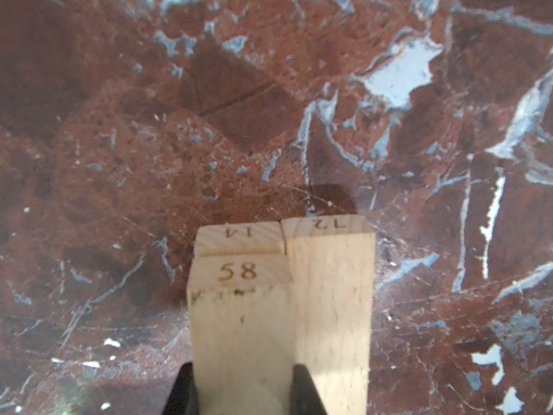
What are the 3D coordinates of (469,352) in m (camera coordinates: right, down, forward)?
(0.069, 0.049, 0.126)

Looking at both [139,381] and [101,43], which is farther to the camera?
[139,381]

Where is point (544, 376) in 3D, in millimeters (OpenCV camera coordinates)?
(100, 59, 133)

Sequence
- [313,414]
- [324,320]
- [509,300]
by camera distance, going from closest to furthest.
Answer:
[313,414] < [324,320] < [509,300]

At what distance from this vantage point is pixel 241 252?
0.293 ft

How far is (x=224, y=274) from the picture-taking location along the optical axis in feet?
0.257

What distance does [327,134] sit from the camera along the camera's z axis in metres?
0.097

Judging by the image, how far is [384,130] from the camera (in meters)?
0.099

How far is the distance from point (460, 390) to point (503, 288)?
0.041 meters

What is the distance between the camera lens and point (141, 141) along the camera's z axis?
0.093 m

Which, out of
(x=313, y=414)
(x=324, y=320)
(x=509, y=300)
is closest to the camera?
(x=313, y=414)

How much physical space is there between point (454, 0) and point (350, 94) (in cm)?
3.4

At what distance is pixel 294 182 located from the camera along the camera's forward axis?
0.330 feet

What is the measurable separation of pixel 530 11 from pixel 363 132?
5.3 centimetres

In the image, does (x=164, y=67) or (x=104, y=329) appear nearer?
(x=164, y=67)

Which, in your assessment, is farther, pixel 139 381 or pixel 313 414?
pixel 139 381

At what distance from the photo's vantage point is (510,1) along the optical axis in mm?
92

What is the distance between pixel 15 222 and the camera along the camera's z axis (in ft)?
0.315

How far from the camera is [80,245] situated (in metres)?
0.100

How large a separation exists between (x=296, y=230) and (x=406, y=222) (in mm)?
38

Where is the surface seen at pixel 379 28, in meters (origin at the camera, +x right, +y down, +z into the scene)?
(0.027, -0.045, 0.090)

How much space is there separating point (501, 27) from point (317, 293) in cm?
8.5
